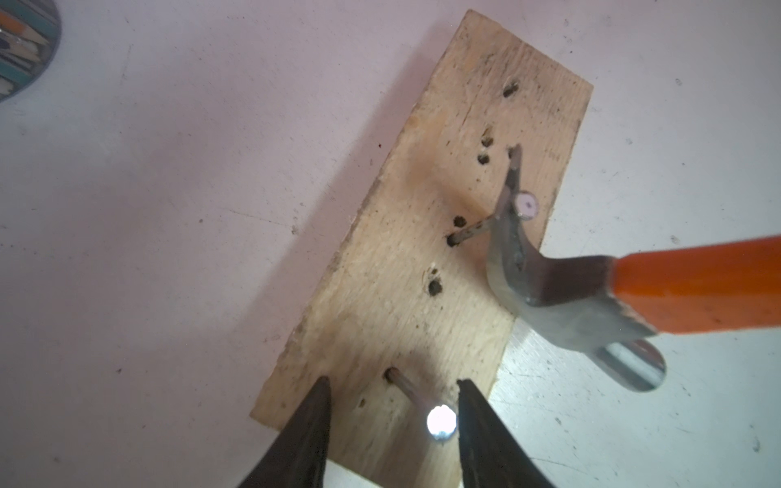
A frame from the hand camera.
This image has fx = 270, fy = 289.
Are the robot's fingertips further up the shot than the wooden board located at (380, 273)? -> no
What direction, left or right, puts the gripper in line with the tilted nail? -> right
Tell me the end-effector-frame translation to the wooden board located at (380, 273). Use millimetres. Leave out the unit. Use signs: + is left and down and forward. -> 4, -27, 30
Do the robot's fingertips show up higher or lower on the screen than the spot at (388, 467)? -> higher
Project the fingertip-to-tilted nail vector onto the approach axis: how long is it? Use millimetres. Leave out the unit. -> 41
